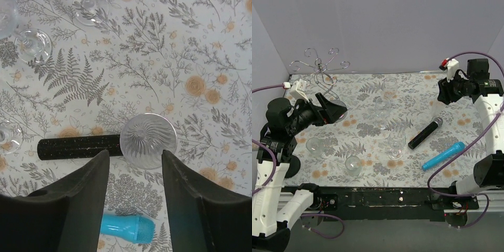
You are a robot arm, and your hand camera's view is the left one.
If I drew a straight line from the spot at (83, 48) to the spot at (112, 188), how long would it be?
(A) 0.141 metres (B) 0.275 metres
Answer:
(B) 0.275 metres
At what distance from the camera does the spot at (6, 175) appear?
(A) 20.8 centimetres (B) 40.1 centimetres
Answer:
(B) 40.1 centimetres
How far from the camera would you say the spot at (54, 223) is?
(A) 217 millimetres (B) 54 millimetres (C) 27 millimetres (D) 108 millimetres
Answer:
(B) 54 millimetres
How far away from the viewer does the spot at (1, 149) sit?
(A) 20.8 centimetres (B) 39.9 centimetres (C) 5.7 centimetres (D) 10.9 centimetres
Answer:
(B) 39.9 centimetres
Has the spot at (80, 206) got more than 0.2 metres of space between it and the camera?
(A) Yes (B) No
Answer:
(B) No
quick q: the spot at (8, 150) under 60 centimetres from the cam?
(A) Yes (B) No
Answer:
(A) Yes
